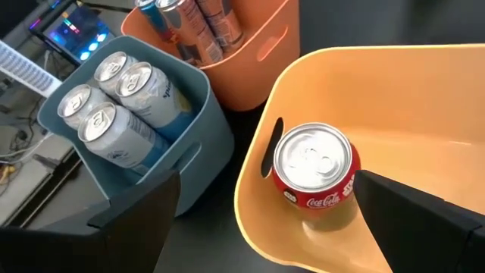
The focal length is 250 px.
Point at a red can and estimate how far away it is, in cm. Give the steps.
Position in the image: (314, 176)
Edge pixels: (288, 133), (343, 200)
Size in the image = √((343 − 288)² + (200 − 133)²) = 87 px
Actual size ≈ 6.1 cm
Depth = focal length × actual size / size in the image = 250 × 6.1 / 87 = 17.5 cm
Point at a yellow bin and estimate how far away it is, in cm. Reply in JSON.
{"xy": [424, 99], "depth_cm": 22.4}
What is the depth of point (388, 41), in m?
0.347
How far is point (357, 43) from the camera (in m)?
0.366
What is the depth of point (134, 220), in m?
0.071
